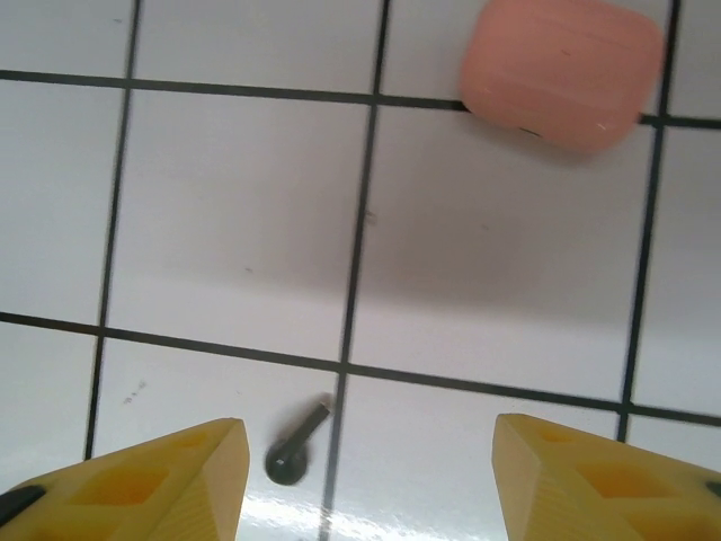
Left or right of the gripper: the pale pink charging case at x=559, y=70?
Right, no doubt.
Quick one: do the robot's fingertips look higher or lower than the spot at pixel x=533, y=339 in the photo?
In the photo, the robot's fingertips appear lower than the spot at pixel x=533, y=339.
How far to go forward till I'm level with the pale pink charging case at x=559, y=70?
The pale pink charging case at x=559, y=70: 8.3cm.
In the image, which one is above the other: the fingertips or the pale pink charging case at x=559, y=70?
The pale pink charging case at x=559, y=70 appears above the fingertips in the image.
